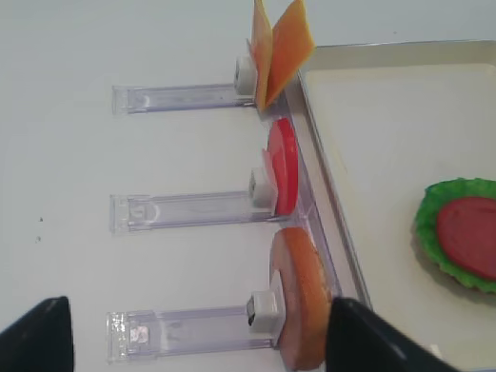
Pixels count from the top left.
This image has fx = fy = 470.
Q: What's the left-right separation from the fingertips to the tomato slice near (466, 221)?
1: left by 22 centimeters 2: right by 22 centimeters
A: 2
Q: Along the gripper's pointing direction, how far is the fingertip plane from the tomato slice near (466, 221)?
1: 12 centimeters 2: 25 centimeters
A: 2
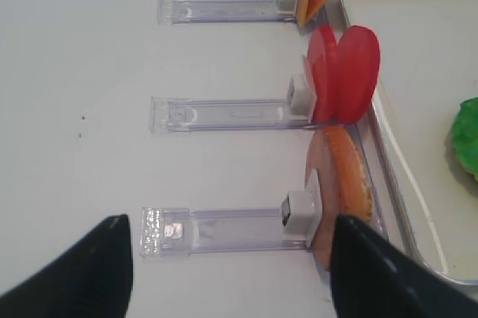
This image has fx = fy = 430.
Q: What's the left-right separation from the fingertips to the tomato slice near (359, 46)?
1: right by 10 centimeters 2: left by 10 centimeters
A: 1
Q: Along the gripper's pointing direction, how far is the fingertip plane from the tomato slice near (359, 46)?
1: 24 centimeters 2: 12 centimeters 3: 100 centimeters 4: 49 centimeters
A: 1
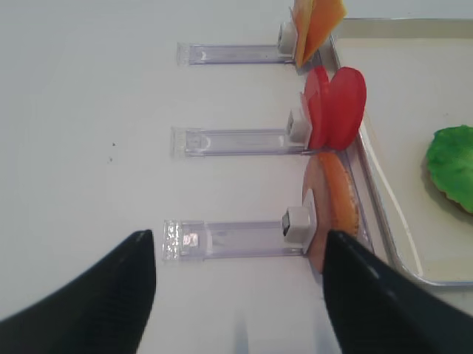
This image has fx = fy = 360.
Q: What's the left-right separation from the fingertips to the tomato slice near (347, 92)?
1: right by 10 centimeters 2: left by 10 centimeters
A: 1
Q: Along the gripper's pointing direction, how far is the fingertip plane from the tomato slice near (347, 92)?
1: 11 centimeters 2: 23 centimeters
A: 2
